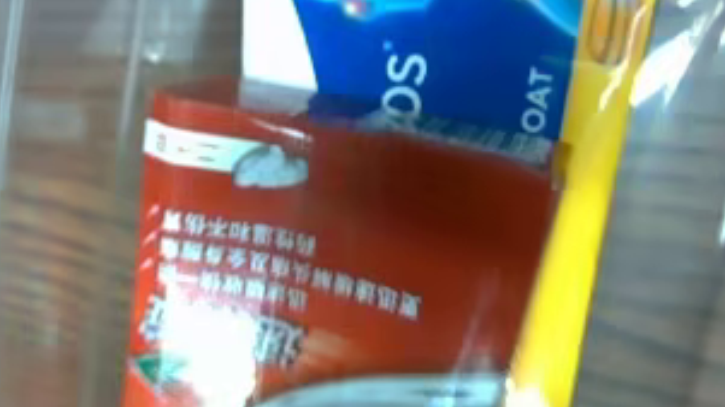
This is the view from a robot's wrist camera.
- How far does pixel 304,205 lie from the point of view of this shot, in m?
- Approx. 0.131 meters.
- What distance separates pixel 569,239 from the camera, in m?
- Approx. 0.156 meters.
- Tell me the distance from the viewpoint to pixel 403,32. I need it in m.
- Approx. 0.156 meters.
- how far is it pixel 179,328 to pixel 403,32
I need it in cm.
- Approx. 7.2 centimeters.
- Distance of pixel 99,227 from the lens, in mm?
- Approx. 215 millimeters.
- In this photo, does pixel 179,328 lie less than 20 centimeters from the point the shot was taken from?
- Yes.
